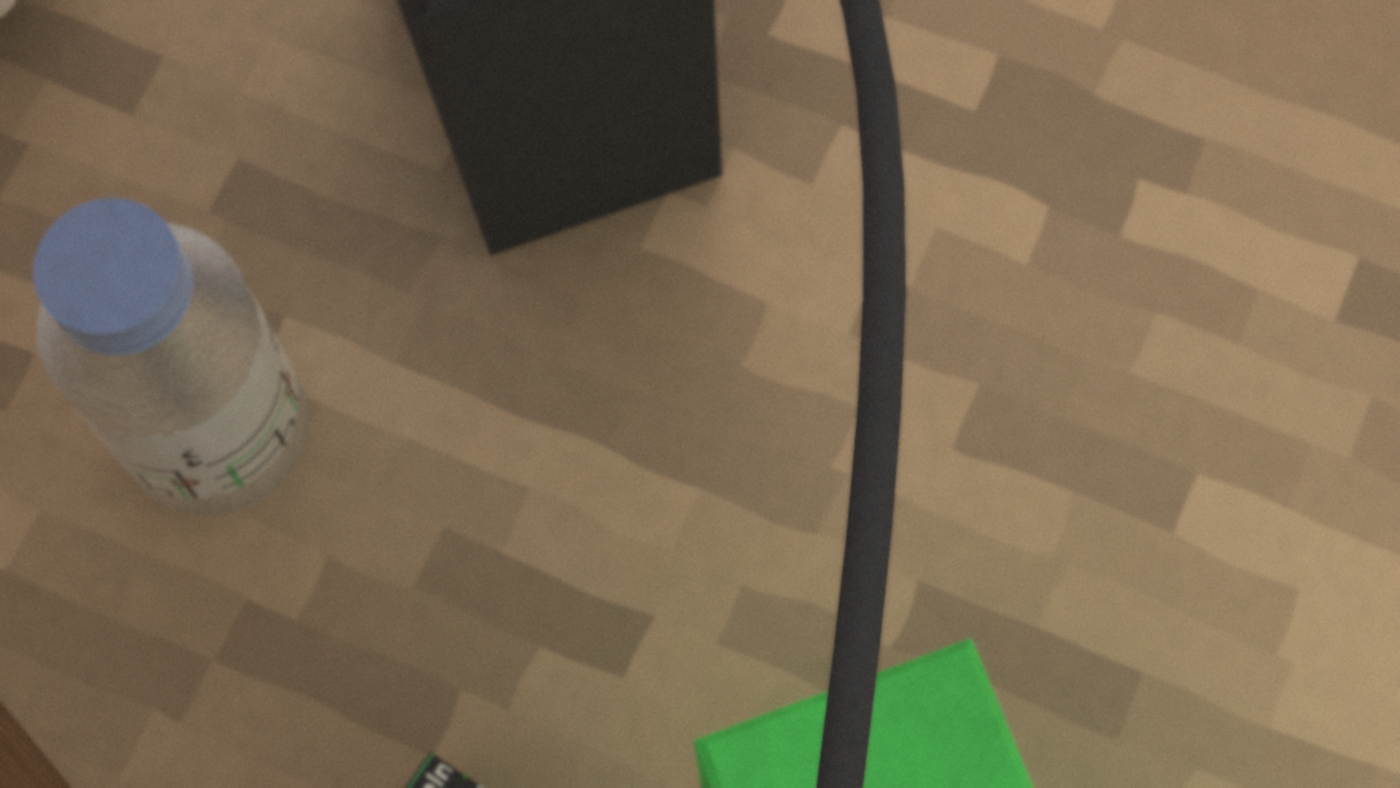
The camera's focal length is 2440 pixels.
Comparing how far the surface at [866, 5] and the surface at [547, 205] are from the camera, the farther is the surface at [547, 205].
Depth comparison of the surface at [187, 262] and the surface at [1041, 244]: the farther is the surface at [1041, 244].
The estimated distance from the surface at [912, 578] to the surface at [187, 262] is 19 centimeters.
distance from the surface at [177, 718] to the surface at [547, 205] is roughly 15 centimeters
The surface at [525, 36] has a depth from the camera of 51 centimeters.
Measured from the camera, the surface at [177, 718] is 57 centimeters away.
The vector from the surface at [525, 36] to the surface at [1041, 244] has a length of 16 centimeters.
